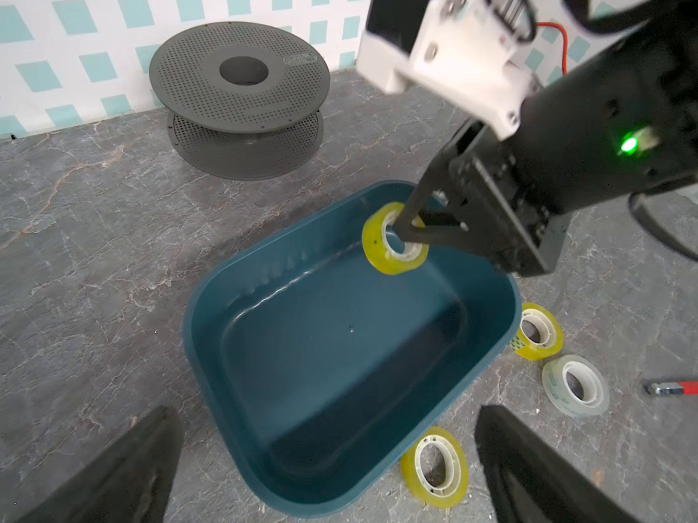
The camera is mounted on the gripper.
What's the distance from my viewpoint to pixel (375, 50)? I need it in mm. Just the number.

161

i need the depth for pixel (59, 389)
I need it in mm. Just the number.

222

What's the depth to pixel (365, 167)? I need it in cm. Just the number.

39.7

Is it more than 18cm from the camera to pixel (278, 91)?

Yes.

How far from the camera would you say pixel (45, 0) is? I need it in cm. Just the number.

27.8

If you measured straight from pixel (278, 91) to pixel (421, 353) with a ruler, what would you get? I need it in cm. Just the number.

29.3

